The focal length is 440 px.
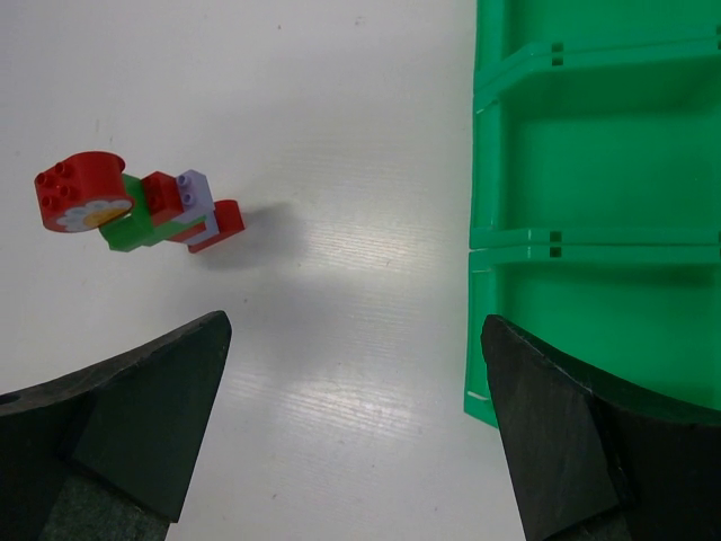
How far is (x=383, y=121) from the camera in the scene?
0.386 metres

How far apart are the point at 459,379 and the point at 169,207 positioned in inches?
10.07

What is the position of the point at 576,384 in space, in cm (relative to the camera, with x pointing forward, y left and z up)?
(8.5, -4.0, -2.3)

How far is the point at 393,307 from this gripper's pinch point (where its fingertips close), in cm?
22.4

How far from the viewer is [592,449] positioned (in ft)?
0.245

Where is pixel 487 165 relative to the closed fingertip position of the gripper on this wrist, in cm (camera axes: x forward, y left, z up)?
(16.9, -9.0, 9.3)

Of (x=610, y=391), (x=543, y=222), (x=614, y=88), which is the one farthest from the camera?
(x=543, y=222)

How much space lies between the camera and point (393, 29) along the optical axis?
390 mm

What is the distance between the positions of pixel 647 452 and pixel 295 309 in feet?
1.162

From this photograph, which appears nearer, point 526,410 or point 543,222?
point 526,410

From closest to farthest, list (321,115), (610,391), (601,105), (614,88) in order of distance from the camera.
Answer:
(610,391) → (614,88) → (601,105) → (321,115)

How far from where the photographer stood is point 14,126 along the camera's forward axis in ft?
1.727

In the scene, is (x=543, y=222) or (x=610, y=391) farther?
(x=543, y=222)

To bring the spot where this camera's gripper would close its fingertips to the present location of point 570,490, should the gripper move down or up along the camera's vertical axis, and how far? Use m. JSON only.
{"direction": "down", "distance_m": 0.024}

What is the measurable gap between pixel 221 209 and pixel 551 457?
0.360 meters

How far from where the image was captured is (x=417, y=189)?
0.373 m

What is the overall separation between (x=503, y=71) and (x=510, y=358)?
25.0 centimetres

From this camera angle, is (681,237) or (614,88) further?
(614,88)

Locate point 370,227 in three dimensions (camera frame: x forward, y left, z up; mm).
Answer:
(382, 0, 35)

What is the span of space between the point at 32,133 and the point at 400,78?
44.6 cm

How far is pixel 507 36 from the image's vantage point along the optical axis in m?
0.326

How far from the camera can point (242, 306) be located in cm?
41.5

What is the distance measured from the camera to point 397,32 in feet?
1.275

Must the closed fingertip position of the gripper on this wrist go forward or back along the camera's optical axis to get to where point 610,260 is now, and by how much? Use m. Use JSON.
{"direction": "forward", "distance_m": 0.106}

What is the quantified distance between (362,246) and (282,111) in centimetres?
15.4

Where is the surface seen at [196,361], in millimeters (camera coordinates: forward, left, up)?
(124, 49, -26)

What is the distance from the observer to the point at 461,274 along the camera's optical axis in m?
0.357
